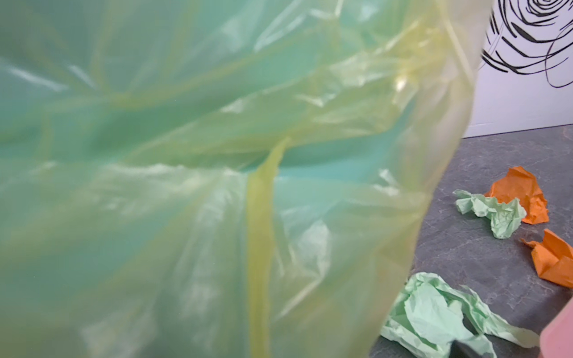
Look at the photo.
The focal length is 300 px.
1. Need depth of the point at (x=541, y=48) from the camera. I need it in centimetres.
The point at (x=541, y=48) has a depth from the camera of 53.7 cm.
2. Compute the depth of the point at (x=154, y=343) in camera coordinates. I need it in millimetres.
In camera coordinates, the point at (x=154, y=343) has a depth of 160 mm.
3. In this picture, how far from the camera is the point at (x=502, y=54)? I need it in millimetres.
In this image, the depth of the point at (x=502, y=54) is roughly 533 mm.
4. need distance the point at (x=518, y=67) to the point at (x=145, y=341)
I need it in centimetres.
The segment joining the point at (x=518, y=67) and the point at (x=145, y=341) has a length of 70.7 cm.
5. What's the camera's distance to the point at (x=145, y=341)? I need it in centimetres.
The point at (x=145, y=341) has a depth from the camera of 15.9 cm.
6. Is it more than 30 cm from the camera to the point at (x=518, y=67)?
Yes
